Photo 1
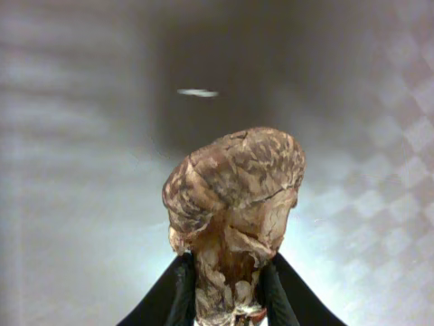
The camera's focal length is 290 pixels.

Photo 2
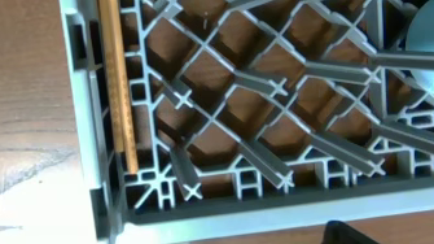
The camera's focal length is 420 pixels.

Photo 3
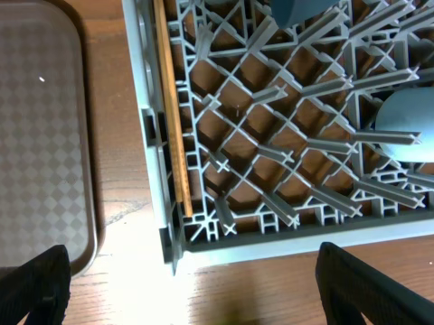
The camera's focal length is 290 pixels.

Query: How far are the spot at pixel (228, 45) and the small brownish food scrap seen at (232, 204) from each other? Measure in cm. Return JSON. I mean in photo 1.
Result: {"answer_cm": 7.3}
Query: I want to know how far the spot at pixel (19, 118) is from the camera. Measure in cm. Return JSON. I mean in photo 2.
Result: {"answer_cm": 30.3}
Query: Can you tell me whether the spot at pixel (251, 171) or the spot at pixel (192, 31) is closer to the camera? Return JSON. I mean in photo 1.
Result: {"answer": "spot at pixel (251, 171)"}
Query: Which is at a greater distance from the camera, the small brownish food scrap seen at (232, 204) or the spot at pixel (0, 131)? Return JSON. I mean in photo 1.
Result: {"answer": "spot at pixel (0, 131)"}
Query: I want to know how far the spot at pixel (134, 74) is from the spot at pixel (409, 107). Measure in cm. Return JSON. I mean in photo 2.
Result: {"answer_cm": 20.7}
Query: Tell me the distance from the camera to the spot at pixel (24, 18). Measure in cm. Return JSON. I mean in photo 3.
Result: {"answer_cm": 28.7}
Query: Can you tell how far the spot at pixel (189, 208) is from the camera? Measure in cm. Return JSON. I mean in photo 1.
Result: {"answer_cm": 9.0}
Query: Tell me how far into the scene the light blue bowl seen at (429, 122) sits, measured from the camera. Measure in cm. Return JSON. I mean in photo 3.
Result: {"answer_cm": 25.7}
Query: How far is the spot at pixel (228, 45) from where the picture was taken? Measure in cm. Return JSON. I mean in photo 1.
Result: {"answer_cm": 12.6}
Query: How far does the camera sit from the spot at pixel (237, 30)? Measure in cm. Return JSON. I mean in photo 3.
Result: {"answer_cm": 30.3}
